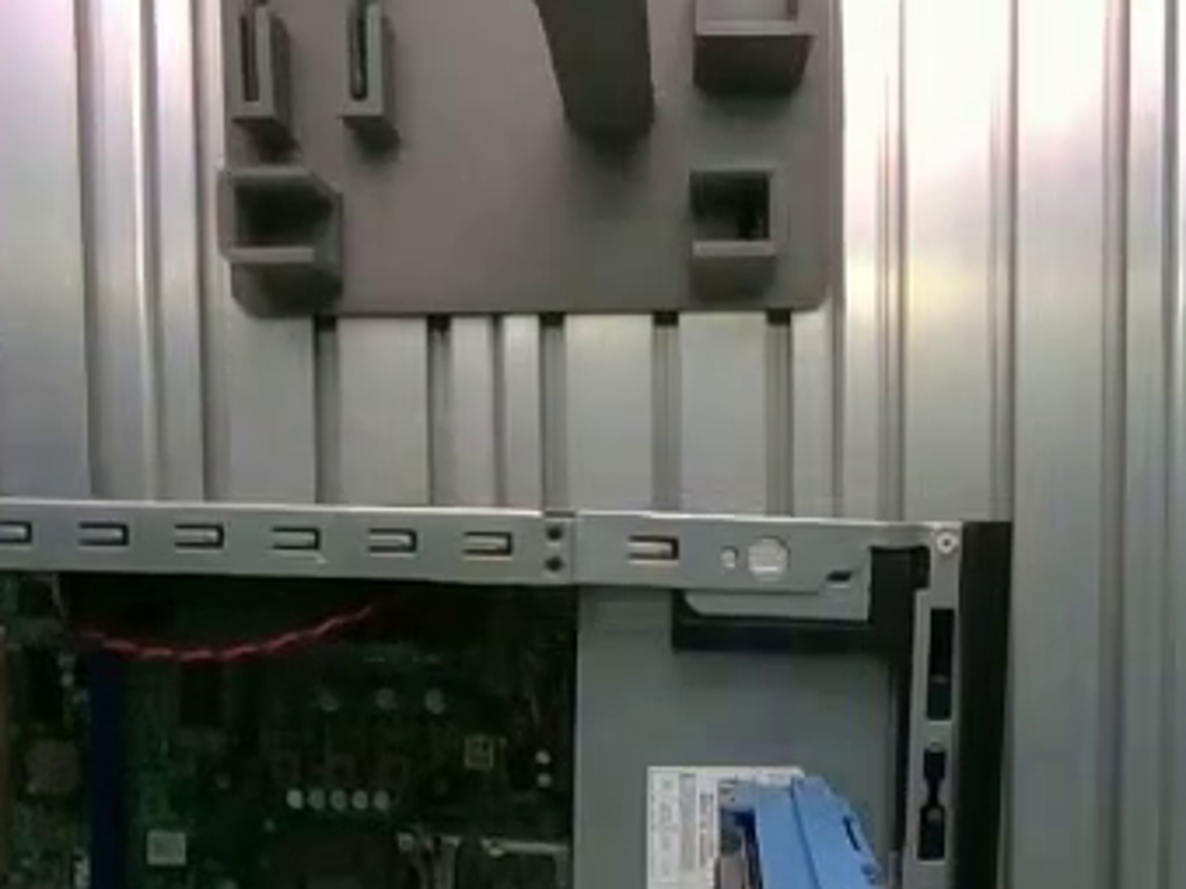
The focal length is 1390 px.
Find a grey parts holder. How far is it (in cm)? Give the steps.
Position in the image: (537, 124)
Opposite edges: (225, 54), (837, 54)
Apparent size = 837 - 225 = 612 px
Actual size: about 20.4 cm
Depth = focal length * actual size / apparent size = 1390 * 20.4 / 612 = 46.3 cm
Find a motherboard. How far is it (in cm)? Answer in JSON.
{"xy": [225, 841], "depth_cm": 47.5}
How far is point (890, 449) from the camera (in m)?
0.492
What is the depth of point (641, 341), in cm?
48.4
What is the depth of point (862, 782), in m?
0.337
